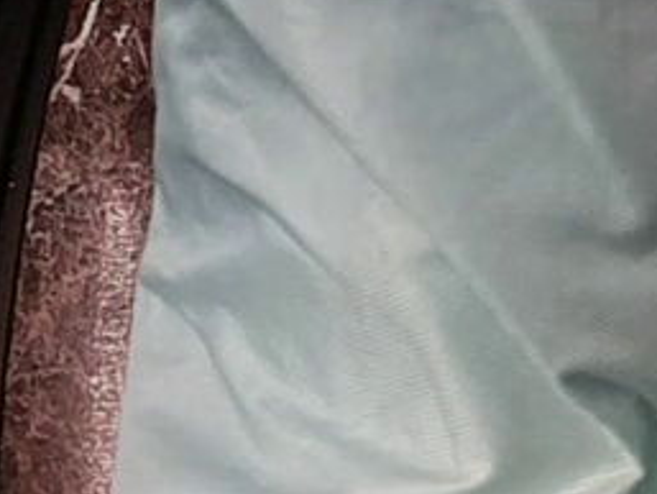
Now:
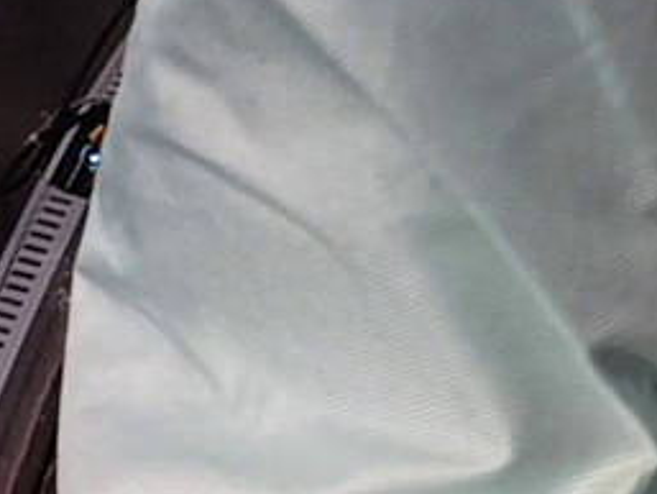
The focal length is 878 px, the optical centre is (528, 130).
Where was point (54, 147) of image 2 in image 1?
out of view
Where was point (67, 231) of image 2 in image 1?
out of view
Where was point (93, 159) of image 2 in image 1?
out of view
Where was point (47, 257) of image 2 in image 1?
out of view
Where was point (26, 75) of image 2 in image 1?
out of view
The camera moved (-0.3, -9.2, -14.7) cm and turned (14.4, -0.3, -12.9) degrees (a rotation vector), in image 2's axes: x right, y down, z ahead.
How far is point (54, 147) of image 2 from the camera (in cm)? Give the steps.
In image 1: out of view, so can't triangulate
Depth: about 58.2 cm
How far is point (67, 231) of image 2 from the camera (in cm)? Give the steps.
In image 1: out of view, so can't triangulate
Depth: about 54.0 cm
